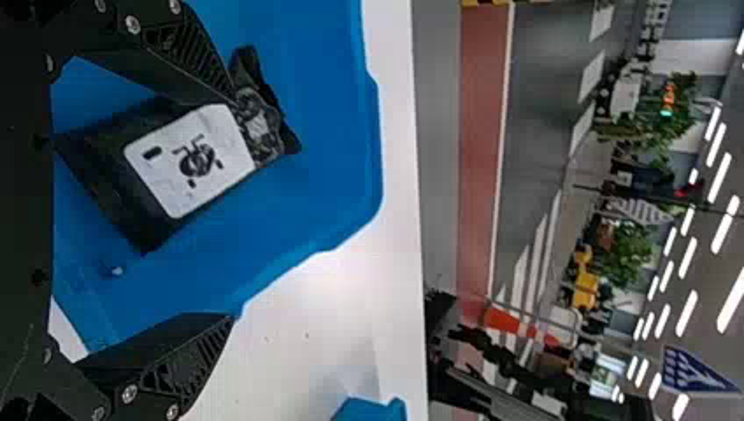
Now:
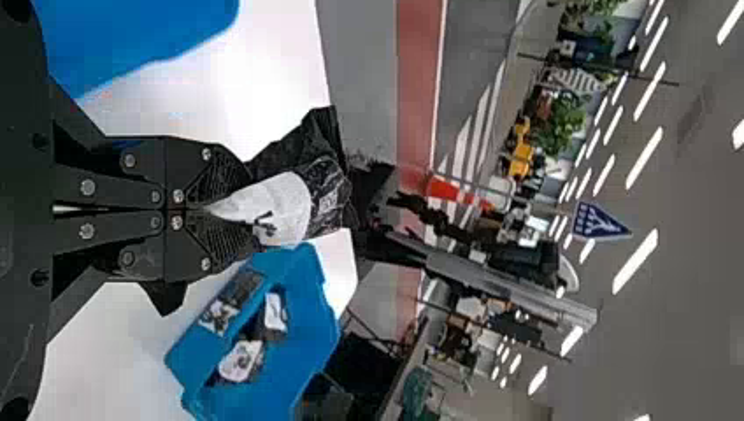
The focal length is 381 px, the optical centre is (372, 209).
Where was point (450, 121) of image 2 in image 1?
[507, 249]
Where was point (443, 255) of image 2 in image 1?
[510, 401]
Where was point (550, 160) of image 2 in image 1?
[618, 291]
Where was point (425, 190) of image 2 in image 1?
[483, 320]
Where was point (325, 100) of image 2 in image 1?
[417, 254]
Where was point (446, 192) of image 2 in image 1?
[506, 323]
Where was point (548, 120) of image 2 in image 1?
[611, 249]
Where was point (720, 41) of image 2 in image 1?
out of view
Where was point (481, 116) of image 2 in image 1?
[539, 245]
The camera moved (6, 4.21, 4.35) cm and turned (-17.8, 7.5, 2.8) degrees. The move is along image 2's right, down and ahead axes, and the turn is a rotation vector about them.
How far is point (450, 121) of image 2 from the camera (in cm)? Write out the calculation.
In image 1: (507, 249)
Lens distortion: small
With the camera's turn undone = (507, 249) rotated by (17.8, -7.5, -2.8) degrees = (453, 125)
Parallax in y = 125 - 121 = 4 px, too small to triangulate
Depth by eye: about 439.3 cm
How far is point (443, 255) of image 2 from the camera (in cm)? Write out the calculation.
In image 1: (510, 401)
Lens distortion: small
With the camera's turn undone = (510, 401) rotated by (17.8, -7.5, -2.8) degrees = (451, 260)
Parallax in x = 451 - 443 = 8 px, too small to triangulate
Depth by eye: about 208.7 cm
